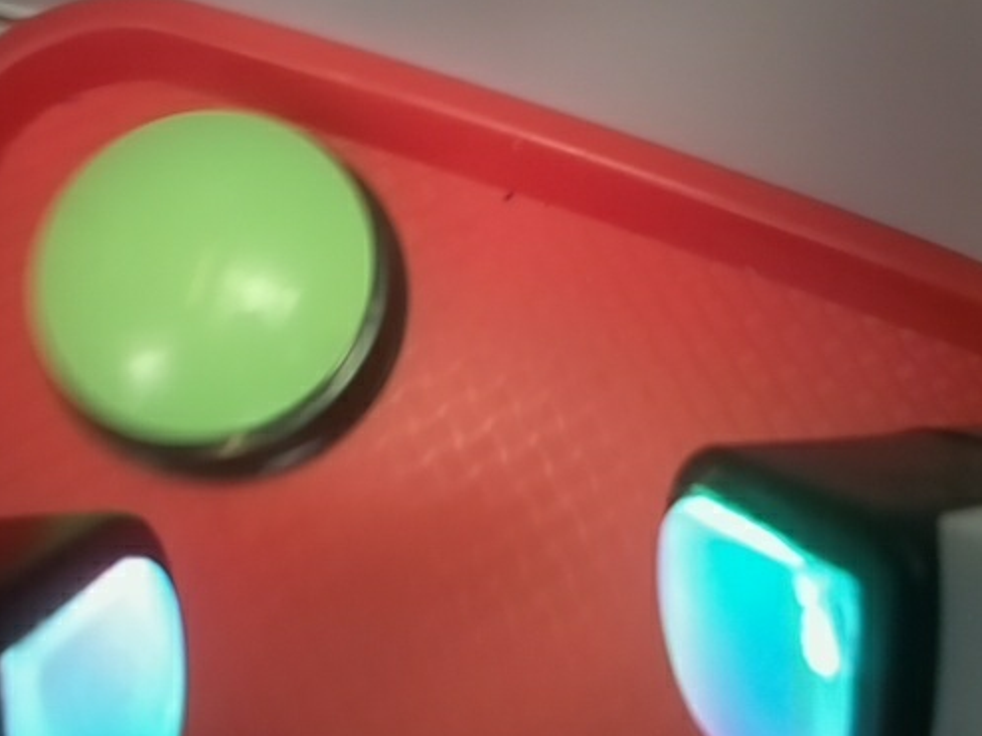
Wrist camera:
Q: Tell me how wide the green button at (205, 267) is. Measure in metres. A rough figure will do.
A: Approx. 0.07 metres.
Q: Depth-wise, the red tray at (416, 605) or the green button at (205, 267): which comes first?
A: The green button.
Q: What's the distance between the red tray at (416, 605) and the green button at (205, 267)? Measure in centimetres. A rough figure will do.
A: Approx. 9 centimetres.
